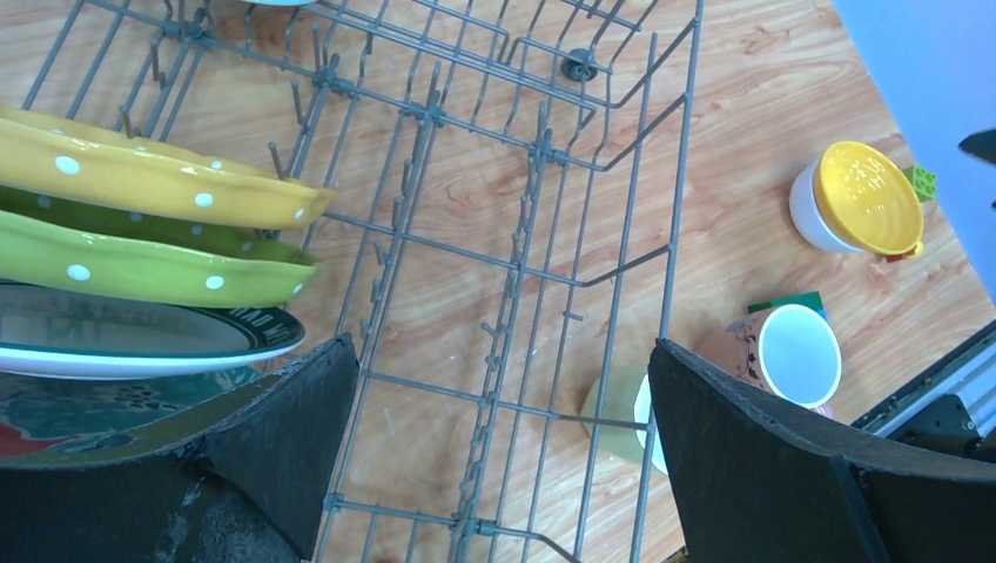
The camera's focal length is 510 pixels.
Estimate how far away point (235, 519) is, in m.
0.082
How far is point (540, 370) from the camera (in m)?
0.442
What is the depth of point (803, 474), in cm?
7.3
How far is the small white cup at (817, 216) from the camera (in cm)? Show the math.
True size ≈ 8.7 cm
Edge pixels: (798, 176), (835, 251)
Size in the image = √((835 - 798)² + (251 - 176)²) = 84 px
Distance = focal length × true size / size in the image = 510 × 8.7 / 84 = 52.8 cm
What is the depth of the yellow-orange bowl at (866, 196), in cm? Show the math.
True size ≈ 12.6 cm
Edge pixels: (822, 155), (914, 247)
Size in the image = √((914 - 822)² + (247 - 155)²) = 130 px
Distance = focal length × true size / size in the image = 510 × 12.6 / 130 = 49.4 cm
